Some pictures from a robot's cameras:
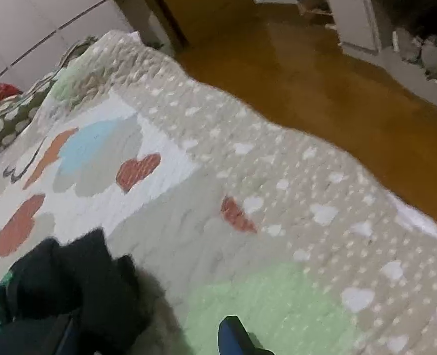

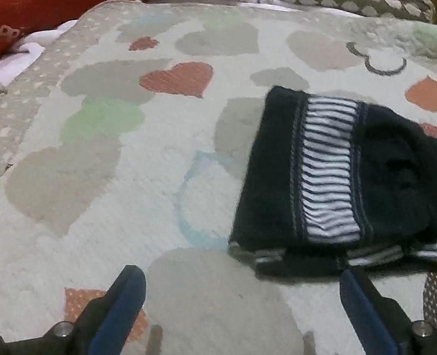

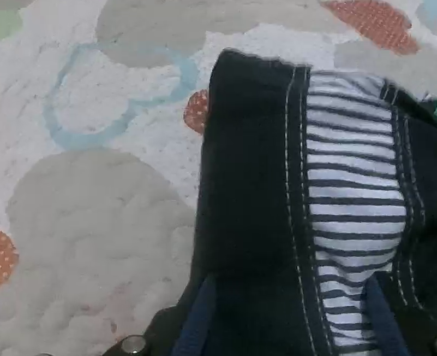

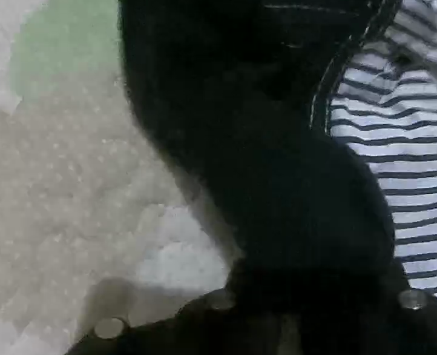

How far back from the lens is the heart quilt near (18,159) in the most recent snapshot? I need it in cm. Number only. 13.9
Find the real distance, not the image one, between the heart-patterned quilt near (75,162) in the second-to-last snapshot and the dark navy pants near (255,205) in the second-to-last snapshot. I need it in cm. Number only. 10.0
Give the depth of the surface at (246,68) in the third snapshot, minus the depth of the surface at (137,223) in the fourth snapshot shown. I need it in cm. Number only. 2.3
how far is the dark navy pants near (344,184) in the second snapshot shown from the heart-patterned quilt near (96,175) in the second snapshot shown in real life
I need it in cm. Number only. 20.0
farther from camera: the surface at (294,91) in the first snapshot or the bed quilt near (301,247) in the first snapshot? surface at (294,91) in the first snapshot
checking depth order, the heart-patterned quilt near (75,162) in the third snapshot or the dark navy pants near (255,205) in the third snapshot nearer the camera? dark navy pants
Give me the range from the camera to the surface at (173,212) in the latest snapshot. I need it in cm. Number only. 13.0
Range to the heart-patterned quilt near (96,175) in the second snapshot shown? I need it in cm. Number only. 23.7
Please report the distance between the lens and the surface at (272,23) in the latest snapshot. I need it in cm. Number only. 11.6
